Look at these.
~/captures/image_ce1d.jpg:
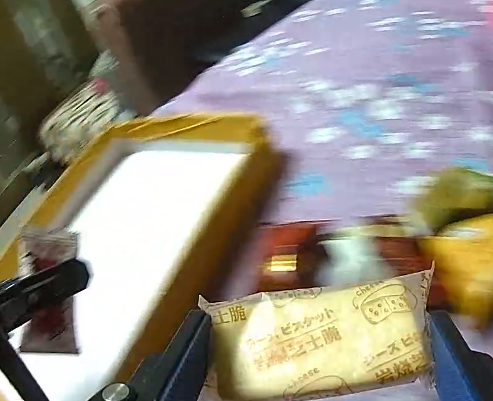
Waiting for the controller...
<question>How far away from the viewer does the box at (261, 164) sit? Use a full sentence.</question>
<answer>From where the picture was taken, the box at (261, 164) is about 309 millimeters away.</answer>
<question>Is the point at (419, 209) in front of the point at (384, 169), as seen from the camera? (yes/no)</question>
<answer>Yes</answer>
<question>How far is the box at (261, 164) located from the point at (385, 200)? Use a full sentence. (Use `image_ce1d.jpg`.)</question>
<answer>Taking depth into account, the box at (261, 164) and the point at (385, 200) are 105 millimeters apart.</answer>
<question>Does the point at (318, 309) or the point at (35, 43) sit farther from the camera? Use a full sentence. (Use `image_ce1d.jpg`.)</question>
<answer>Ranking the point at (318, 309) and the point at (35, 43) by depth, the farther comes out as the point at (35, 43).</answer>
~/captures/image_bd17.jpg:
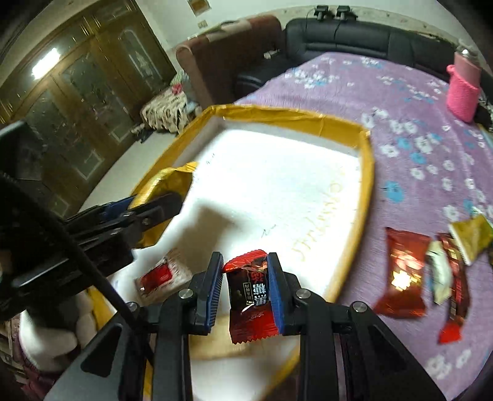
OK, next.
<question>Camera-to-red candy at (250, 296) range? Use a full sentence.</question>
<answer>The estimated depth of the red candy at (250, 296) from the camera is 101 millimeters.</answer>
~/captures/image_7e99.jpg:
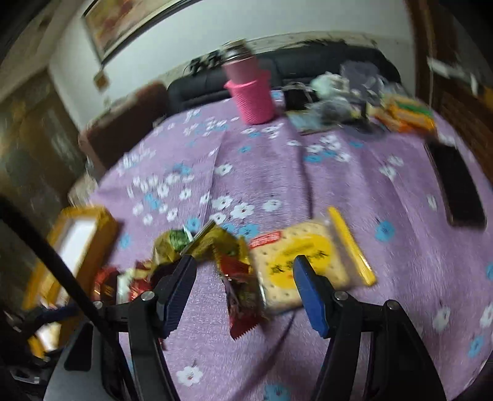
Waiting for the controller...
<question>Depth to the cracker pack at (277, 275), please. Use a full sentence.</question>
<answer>The camera is separated from the cracker pack at (277, 275) by 140 millimeters.</answer>
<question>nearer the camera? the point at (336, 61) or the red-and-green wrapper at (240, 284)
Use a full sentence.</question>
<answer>Looking at the point at (336, 61) and the red-and-green wrapper at (240, 284), what sits nearer the lens is the red-and-green wrapper at (240, 284).</answer>
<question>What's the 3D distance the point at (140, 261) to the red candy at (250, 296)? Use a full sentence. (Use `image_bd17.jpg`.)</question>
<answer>The 3D distance between the point at (140, 261) and the red candy at (250, 296) comes to 159 millimeters.</answer>
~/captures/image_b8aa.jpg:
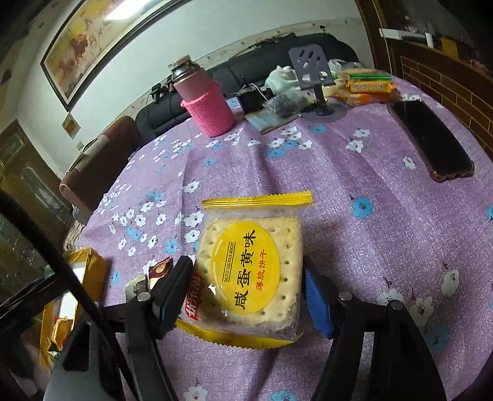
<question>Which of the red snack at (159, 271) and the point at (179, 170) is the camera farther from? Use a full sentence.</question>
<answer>In terms of distance to the camera, between the red snack at (159, 271) and the point at (179, 170) the larger belongs to the point at (179, 170).</answer>
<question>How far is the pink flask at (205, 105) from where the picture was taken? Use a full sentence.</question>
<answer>The pink flask at (205, 105) has a depth from the camera of 317 millimeters.</answer>
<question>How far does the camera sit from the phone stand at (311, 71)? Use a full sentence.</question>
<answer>Measured from the camera, the phone stand at (311, 71) is 229 millimeters away.</answer>
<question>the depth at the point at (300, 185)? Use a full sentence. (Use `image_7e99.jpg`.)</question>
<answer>Seen from the camera, the point at (300, 185) lies at a depth of 212 millimeters.</answer>
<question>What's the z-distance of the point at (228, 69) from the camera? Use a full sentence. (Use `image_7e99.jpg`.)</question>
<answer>The point at (228, 69) has a depth from the camera of 285 millimeters.</answer>
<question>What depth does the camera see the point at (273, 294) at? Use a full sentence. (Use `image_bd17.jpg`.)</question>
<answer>The range from the camera to the point at (273, 294) is 85 millimeters.</answer>
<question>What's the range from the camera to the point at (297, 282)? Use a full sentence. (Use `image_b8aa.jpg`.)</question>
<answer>The point at (297, 282) appears at a camera distance of 92 millimeters.</answer>
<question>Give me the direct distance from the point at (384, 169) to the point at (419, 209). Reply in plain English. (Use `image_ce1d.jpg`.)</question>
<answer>Straight-line distance, the point at (384, 169) to the point at (419, 209): 74 millimeters.</answer>
